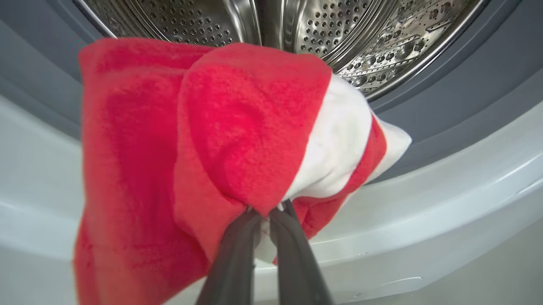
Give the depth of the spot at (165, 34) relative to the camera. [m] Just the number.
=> 0.403
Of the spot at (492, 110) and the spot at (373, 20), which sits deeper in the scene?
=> spot at (373, 20)
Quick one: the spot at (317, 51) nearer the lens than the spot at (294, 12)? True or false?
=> False
